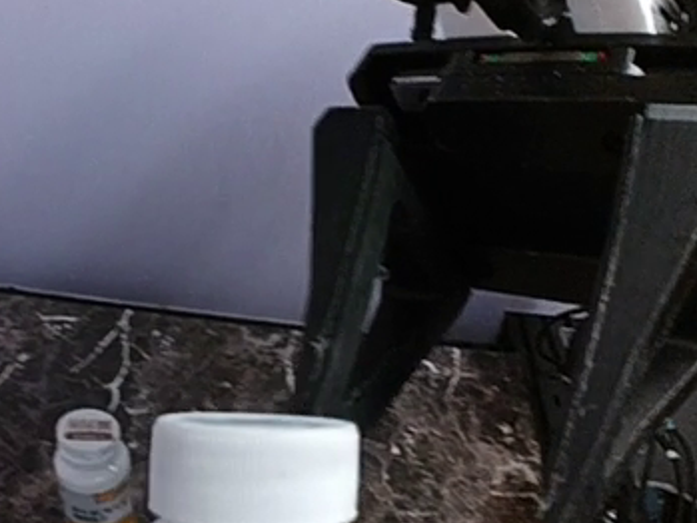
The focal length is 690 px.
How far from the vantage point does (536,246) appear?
0.173 metres

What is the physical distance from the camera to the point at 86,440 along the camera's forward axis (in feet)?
1.253

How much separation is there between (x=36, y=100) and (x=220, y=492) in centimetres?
70.9

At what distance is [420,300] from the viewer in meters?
0.179

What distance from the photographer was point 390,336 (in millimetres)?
167

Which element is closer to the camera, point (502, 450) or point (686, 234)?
point (686, 234)

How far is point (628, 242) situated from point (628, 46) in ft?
0.158

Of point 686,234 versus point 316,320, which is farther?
point 316,320

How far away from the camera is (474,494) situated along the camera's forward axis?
523 mm

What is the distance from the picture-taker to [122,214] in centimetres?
72.8

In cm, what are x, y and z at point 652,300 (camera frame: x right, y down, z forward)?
(5.1, 0.6, 10.9)

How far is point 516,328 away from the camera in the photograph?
73.8 centimetres

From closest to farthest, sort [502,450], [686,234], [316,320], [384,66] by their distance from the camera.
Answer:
[686,234] < [316,320] < [384,66] < [502,450]

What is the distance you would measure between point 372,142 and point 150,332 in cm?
56.3

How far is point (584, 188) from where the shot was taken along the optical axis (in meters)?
0.149

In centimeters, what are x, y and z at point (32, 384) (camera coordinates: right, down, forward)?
(-28.5, 11.3, 57.0)

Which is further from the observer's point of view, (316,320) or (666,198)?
(316,320)

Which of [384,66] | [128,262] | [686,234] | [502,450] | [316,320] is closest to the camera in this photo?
[686,234]

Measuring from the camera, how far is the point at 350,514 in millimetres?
78

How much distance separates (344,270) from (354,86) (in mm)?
56

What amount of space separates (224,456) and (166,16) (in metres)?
0.634

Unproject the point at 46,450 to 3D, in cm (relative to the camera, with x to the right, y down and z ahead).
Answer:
(-24.1, 15.5, 50.3)
